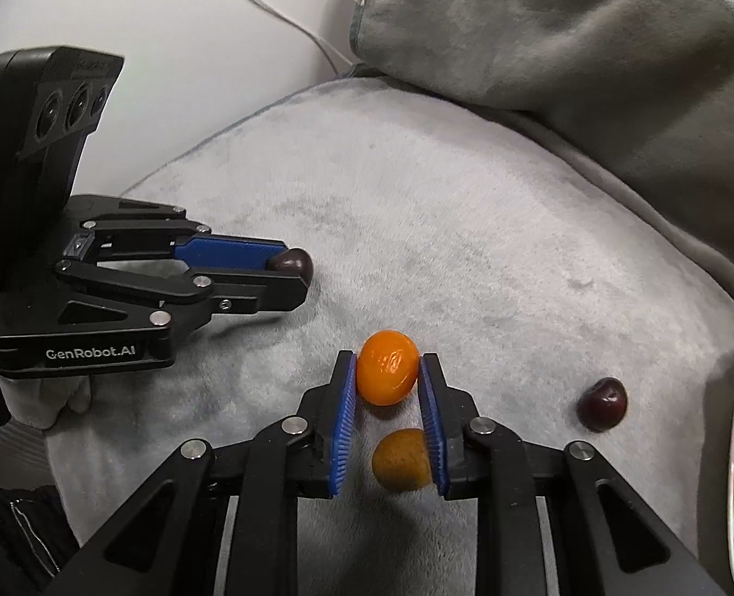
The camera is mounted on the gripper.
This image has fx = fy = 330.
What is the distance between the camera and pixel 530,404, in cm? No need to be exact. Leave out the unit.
12
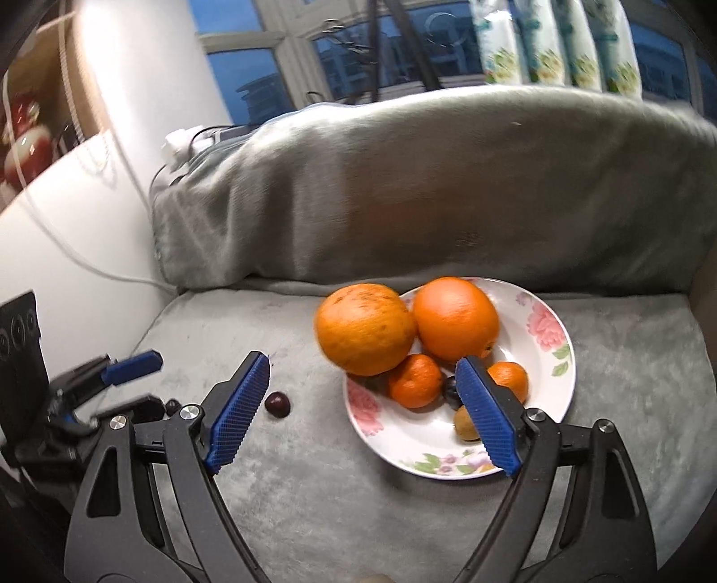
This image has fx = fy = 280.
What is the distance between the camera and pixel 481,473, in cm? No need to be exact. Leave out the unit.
12
